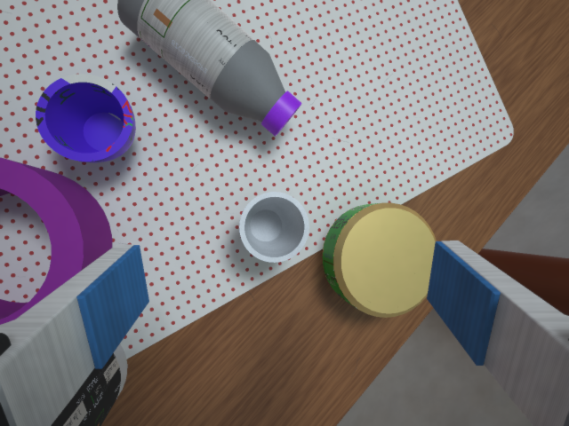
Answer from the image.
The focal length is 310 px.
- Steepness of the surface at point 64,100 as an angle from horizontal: 80°
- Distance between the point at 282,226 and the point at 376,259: 2.9 inches
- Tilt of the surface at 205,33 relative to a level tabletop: 6°
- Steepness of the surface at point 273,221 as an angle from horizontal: 0°
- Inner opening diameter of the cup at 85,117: 1.7 inches
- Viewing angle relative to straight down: 11°
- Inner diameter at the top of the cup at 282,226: 1.5 inches
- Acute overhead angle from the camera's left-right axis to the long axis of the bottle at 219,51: 39°
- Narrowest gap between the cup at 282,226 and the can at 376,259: 1.0 inches
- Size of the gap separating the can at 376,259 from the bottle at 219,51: 3.2 inches
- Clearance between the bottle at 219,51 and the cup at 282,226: 1.7 inches
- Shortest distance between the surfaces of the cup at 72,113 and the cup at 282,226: 3.3 inches
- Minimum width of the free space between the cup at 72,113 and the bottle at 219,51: 1.5 inches
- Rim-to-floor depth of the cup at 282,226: 1.7 inches
